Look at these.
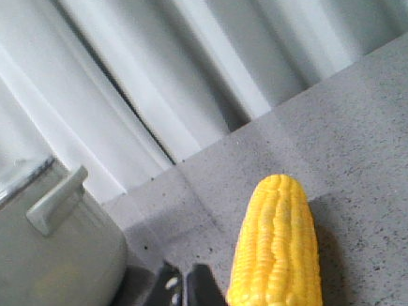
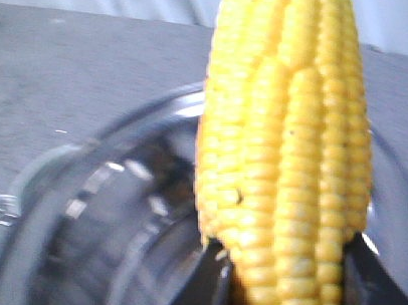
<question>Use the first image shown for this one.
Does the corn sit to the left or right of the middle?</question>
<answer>Right.</answer>
